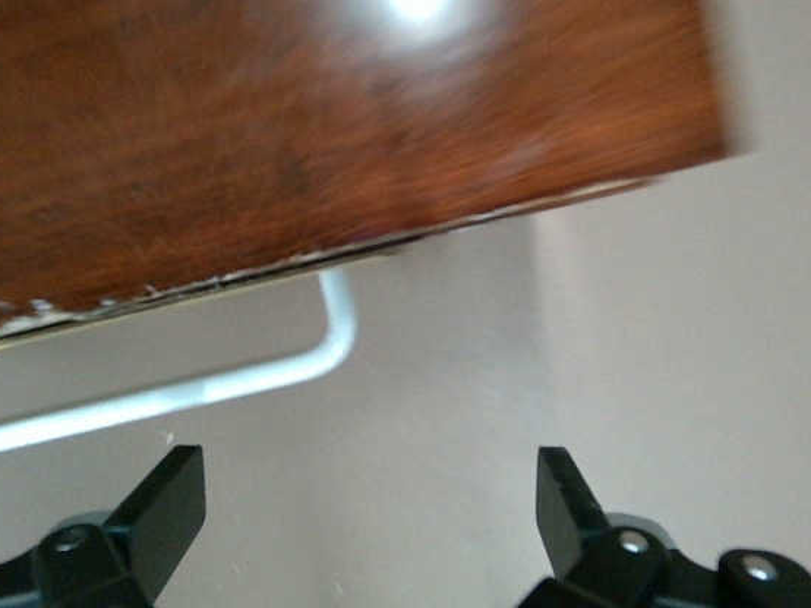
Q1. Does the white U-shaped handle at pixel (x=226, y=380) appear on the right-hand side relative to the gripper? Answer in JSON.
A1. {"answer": false}

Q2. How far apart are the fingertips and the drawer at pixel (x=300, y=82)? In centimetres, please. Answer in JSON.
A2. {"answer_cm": 11.2}

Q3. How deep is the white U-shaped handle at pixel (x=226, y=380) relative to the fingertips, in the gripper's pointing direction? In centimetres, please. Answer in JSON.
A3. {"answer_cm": 16.3}

